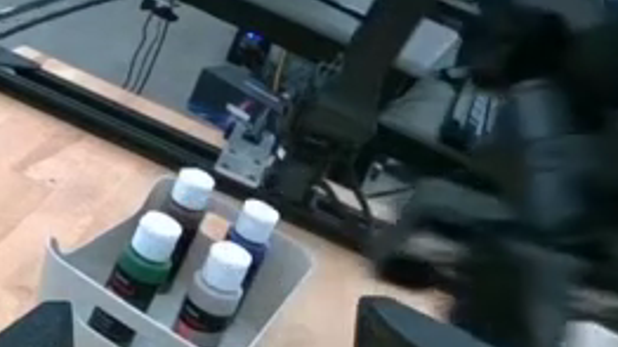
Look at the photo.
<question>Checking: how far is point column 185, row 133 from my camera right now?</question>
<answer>approx. 87.9 cm</answer>
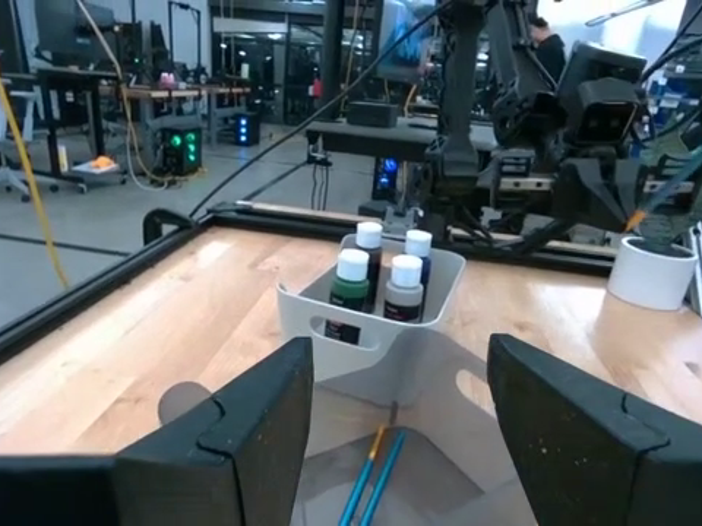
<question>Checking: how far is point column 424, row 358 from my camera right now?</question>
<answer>approx. 34.7 cm</answer>
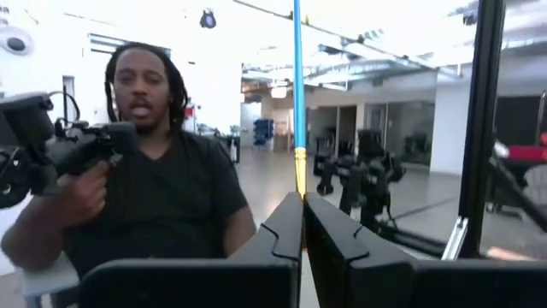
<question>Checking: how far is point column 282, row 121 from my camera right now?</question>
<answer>approx. 568.4 cm</answer>
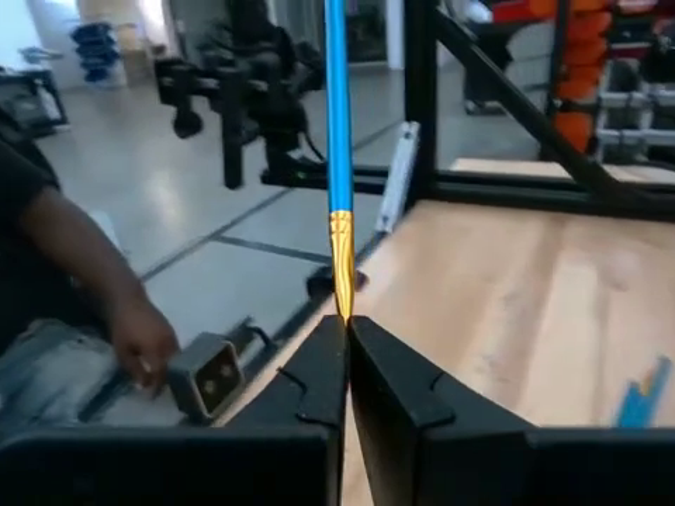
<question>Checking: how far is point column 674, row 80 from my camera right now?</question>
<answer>approx. 63.9 cm</answer>
